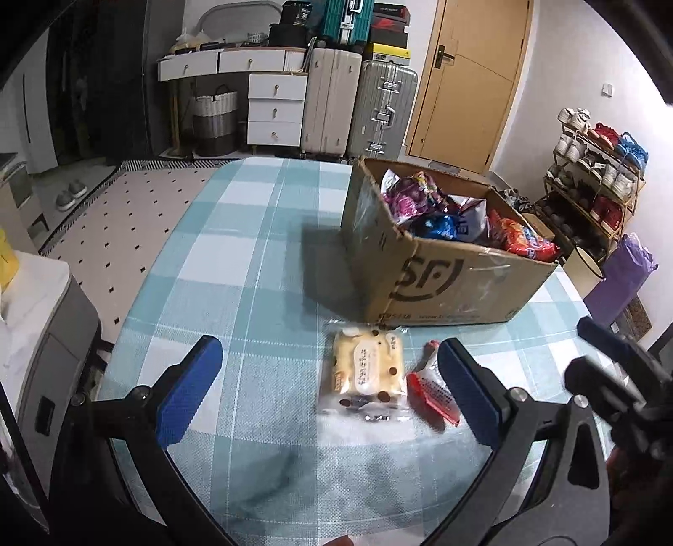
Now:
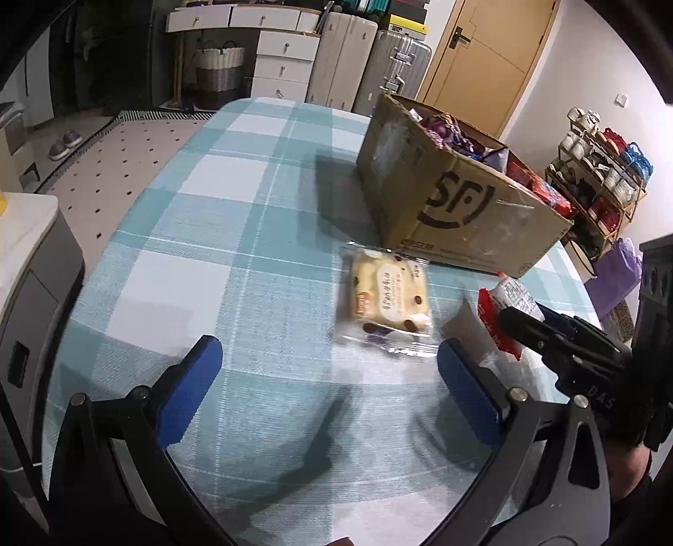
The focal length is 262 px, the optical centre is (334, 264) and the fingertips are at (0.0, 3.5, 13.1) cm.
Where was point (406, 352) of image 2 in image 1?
[382, 418]
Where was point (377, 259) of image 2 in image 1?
[355, 336]
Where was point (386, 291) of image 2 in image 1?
[362, 368]
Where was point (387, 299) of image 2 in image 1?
[362, 375]
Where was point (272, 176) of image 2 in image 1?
[261, 254]
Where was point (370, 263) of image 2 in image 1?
[348, 341]
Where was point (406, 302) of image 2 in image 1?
[381, 374]
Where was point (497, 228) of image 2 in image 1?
[474, 290]
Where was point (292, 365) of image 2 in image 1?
[283, 433]
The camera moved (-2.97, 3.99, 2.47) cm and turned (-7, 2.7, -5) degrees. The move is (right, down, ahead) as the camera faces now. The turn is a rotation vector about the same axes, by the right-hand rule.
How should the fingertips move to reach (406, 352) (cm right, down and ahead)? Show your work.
Match in image 1: (382, 418)
Lens distortion: large, but it has little effect on this depth
Without the rotation = (382, 418) rotated by (7, -2.7, 5) degrees = (356, 380)
Shift in x = 356 - 406 = -50 px
Pixels from centre = 356 - 334 = 22 px
Depth = (focal length * move right - pixels from centre * move ahead) / shift = (262 * (-2.97) - 22 * 2.47) / (-50) = (-778.14 - 54.34) / (-50) = -832.48 / (-50) = 16.6 cm
Right of the camera: about 5.0 cm
Down from the camera: about 6.0 cm
Offset = (right, down, depth) - fingertips = (5.0, 6.0, 16.6) - (0.0, 3.5, 13.1) = (5.0, 2.5, 3.5) cm
Between the fingers? no
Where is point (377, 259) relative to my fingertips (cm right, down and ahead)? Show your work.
Match in image 1: (355, 336)
Lens distortion: too large to triangulate
Depth by eye: about 20.4 cm
Right of the camera = (x - centre x) * depth / focal length = (377 - 334) * 20.4 / 262 = 3.3 cm
Down from the camera = (y - centre y) * depth / focal length = (259 - 264) * 20.4 / 262 = -0.4 cm
Offset = (right, down, depth) - fingertips = (3.3, -0.4, 20.4) - (0.0, 3.5, 13.1) = (3.3, -3.9, 7.3) cm
Between the fingers? no
